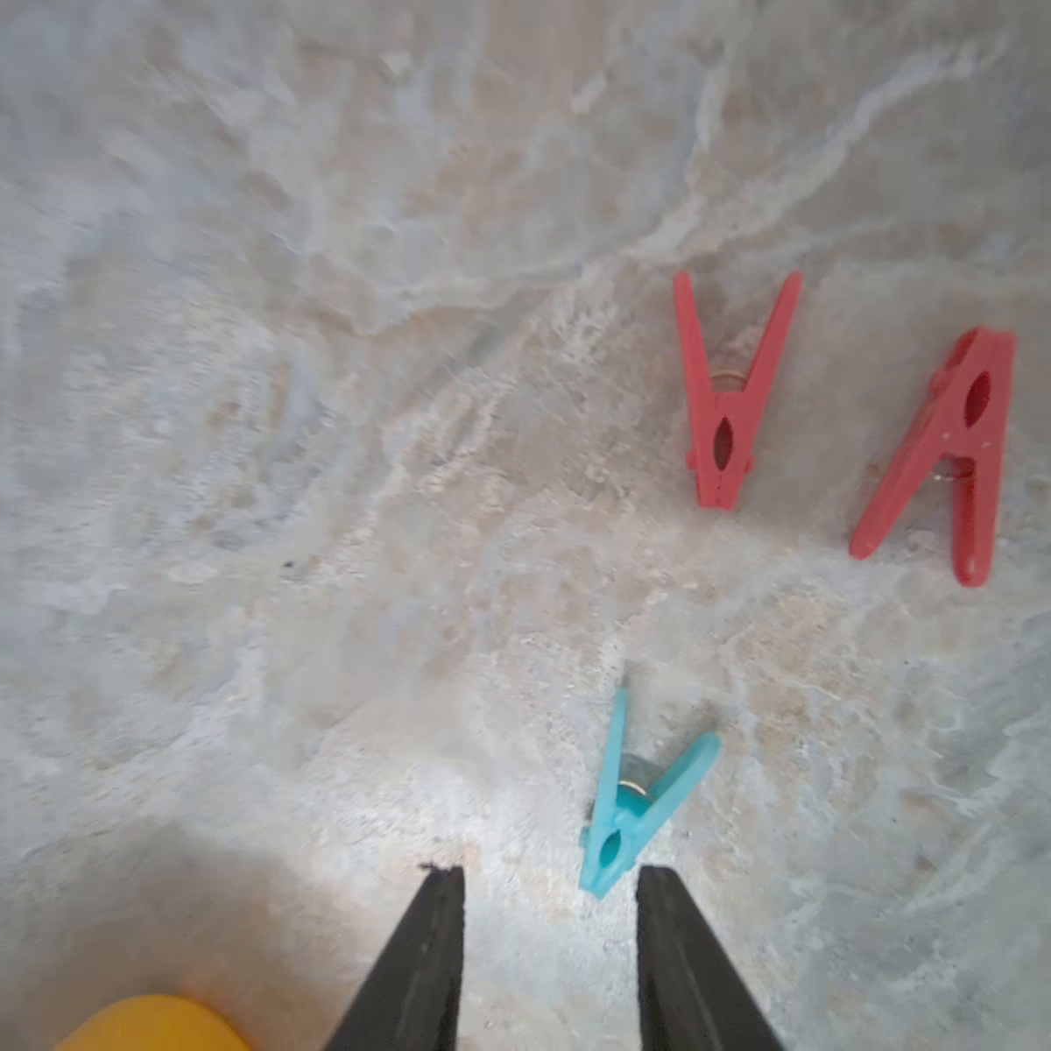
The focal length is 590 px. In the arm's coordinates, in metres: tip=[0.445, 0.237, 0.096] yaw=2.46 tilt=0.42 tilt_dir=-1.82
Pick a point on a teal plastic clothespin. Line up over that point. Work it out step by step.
Teal plastic clothespin: pixel (630, 812)
Where the gripper would land: (604, 717)
Gap right in the picture ≈ 0.008 m
Gap up in the picture ≈ -0.023 m
Picture right, in the arm's axes = (cos(yaw), sin(yaw)) = (cos(2.46), sin(2.46)) = (-0.777, 0.630)
Picture up, in the arm's axes = (-sin(yaw), cos(yaw)) = (-0.630, -0.777)
Move = gap right · picture right + gap up · picture up = 0.008 · (-0.777, 0.630) + (-0.023) · (-0.630, -0.777) = (0.008, 0.023) m
Goal = tip + move = (0.445, 0.237) + (0.008, 0.023) = (0.453, 0.260) m
Distance to move = √(0.008² + 0.023²) = 0.024 m
Lined up before moving (within 0.02 m)? 0.024 ≥ 0.02, so no
